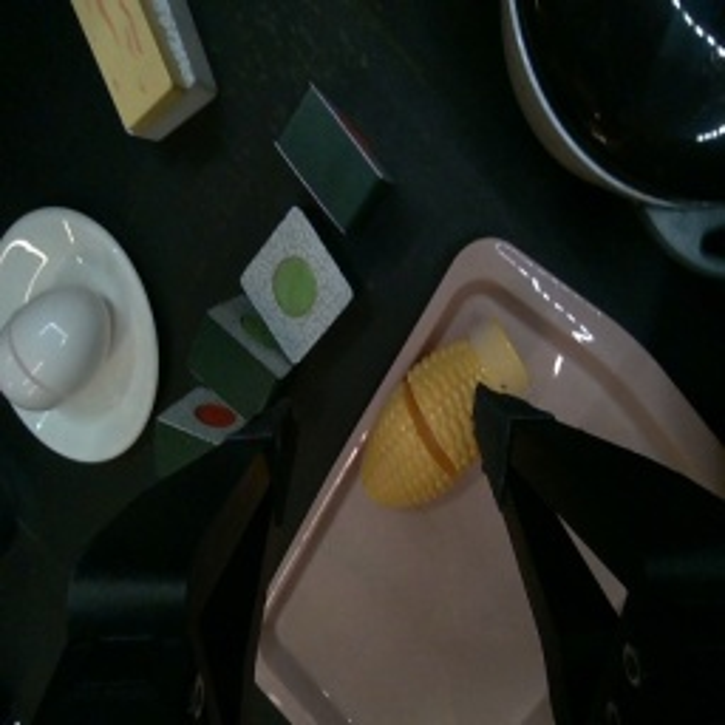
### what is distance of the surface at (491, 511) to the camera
approximately 23.1 cm

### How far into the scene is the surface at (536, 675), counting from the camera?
approximately 23.6 cm

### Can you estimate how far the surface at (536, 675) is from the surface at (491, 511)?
approximately 7.3 cm

